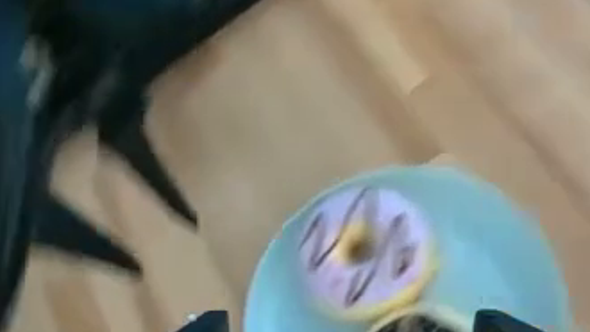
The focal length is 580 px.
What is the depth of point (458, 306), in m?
0.343
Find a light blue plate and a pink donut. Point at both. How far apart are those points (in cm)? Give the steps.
Light blue plate: pixel (499, 273), depth: about 33.5 cm
Pink donut: pixel (369, 238), depth: about 35.0 cm
Offset across the image: about 7.7 cm
Depth offset = 35.0 - 33.5 = 1.5 cm
Distance = sqrt(offset across the image^2 + depth offset^2) = sqrt(7.7^2 + 1.5^2) = 7.8 cm
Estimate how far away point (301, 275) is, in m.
0.360
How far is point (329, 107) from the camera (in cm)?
42.0
